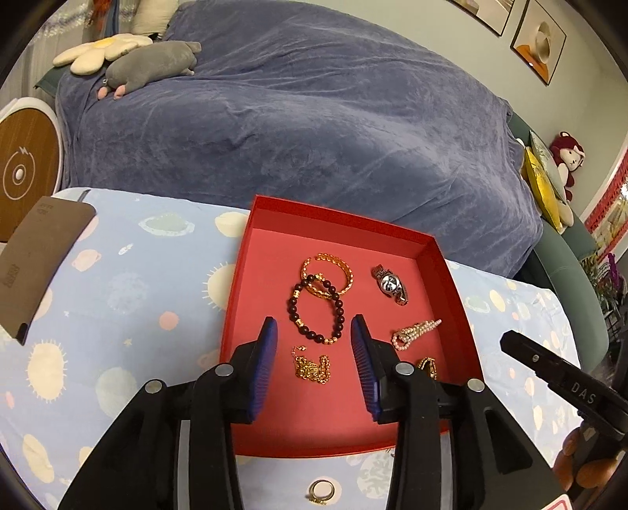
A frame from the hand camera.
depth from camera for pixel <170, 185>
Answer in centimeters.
66.1 centimeters
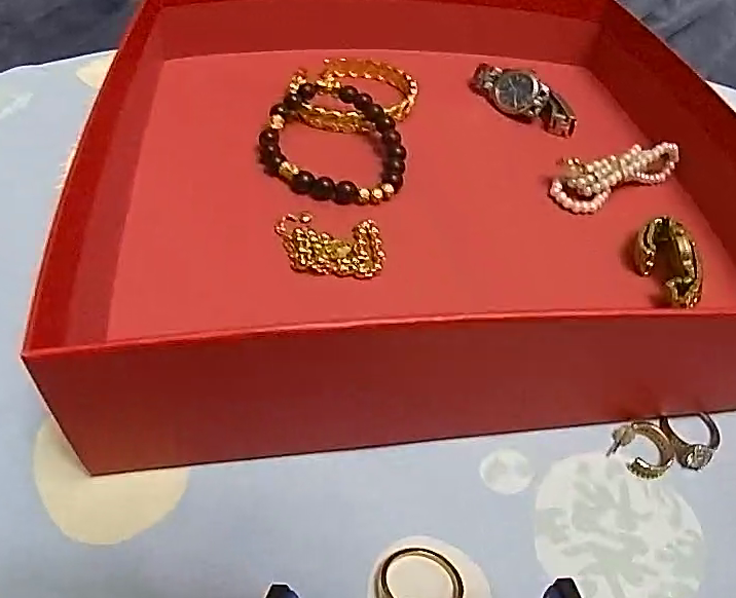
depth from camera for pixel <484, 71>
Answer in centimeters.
29.6 centimeters
